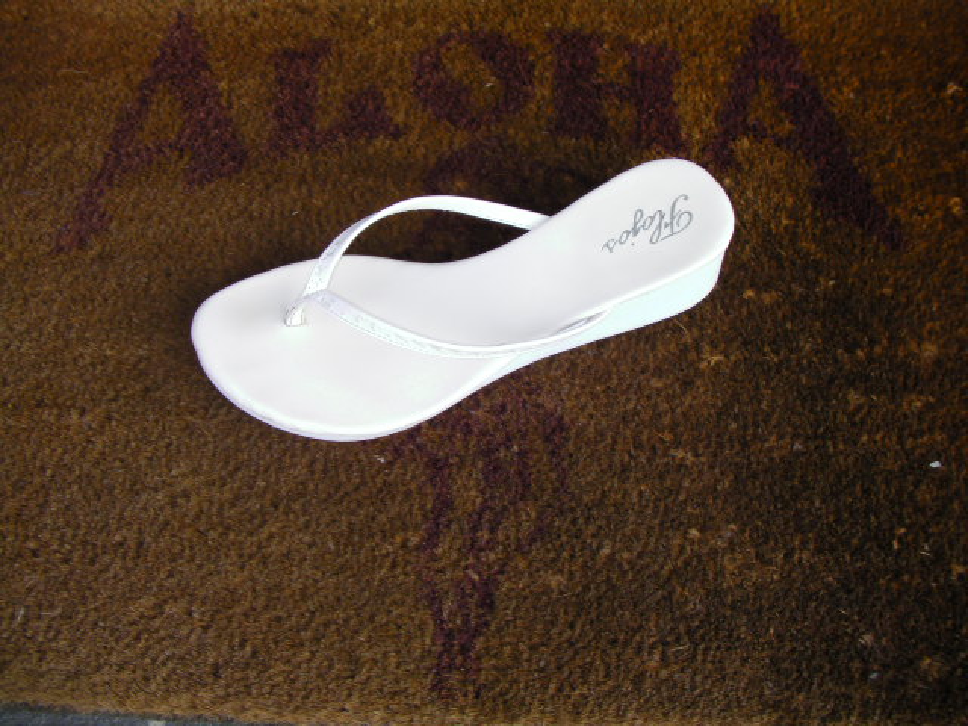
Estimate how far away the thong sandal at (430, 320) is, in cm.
47.6
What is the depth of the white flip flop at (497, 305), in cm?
47.6
